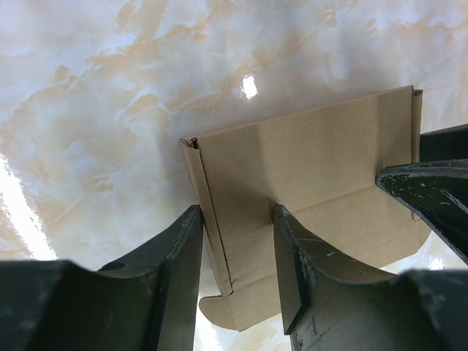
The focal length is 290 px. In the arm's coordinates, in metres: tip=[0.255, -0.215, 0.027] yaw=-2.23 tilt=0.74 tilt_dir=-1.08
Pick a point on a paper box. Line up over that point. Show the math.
Paper box: pixel (314, 169)
Spot straight below the gripper: (239, 212)
Gap right in the picture ≈ 0.038 m
Gap up in the picture ≈ 0.022 m
Picture right, in the arm's axes = (cos(yaw), sin(yaw)) = (cos(-2.23), sin(-2.23)) = (-0.612, -0.790)
Picture up, in the arm's axes = (-sin(yaw), cos(yaw)) = (0.790, -0.612)
Move = gap right · picture right + gap up · picture up = 0.038 · (-0.612, -0.790) + 0.022 · (0.790, -0.612) = (-0.006, -0.043) m
New position = tip + move = (0.255, -0.215) + (-0.006, -0.043) = (0.249, -0.258) m
Length of the move = √((-0.006)² + (-0.043)²) = 0.043 m
Lined up before moving (within 0.02 m)? 0.043 ≥ 0.02, so no
